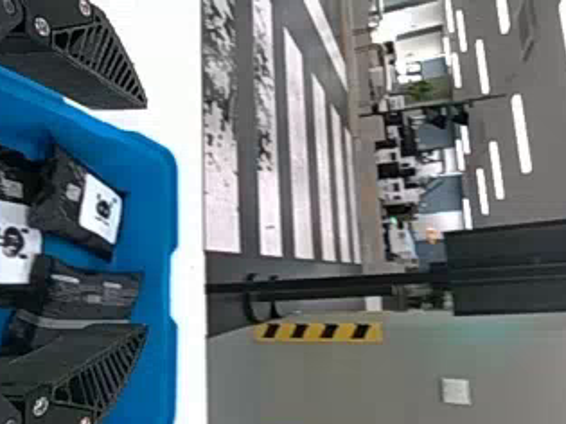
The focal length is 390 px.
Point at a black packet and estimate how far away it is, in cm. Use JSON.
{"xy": [76, 211], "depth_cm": 36.9}
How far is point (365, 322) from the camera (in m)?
2.354
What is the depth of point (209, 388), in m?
1.976
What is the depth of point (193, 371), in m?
0.591
